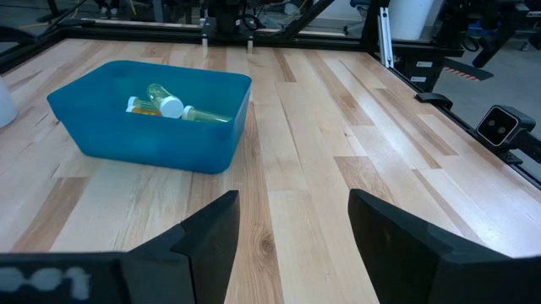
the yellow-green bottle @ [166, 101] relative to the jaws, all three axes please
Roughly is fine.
0.13 m to the left / 0.01 m up / 0.21 m forward
